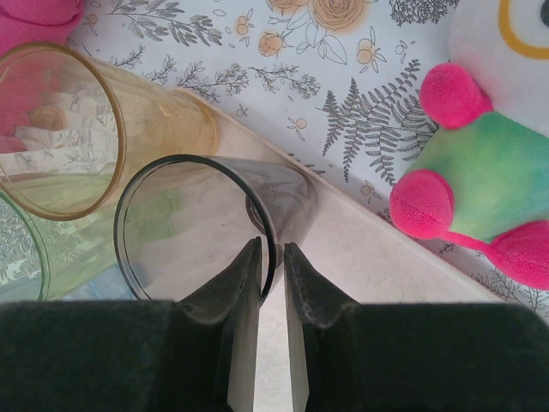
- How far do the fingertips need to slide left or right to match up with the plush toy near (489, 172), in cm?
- right: 12.0 cm
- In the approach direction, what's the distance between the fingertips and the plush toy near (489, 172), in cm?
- 5.2 cm
